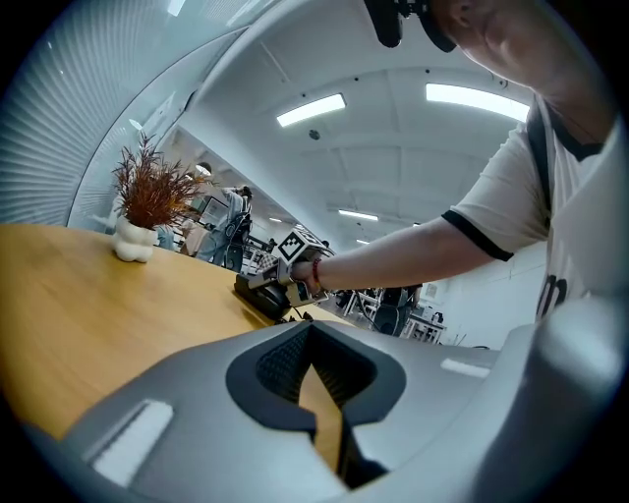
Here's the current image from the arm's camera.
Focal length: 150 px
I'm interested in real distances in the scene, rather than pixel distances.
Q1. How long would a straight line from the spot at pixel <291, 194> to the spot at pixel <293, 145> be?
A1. 4.4 ft

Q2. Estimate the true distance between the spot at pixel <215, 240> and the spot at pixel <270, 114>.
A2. 10.0 ft

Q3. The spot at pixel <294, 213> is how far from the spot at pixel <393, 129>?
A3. 10.8 ft

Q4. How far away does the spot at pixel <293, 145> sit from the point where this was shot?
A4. 11.4 ft

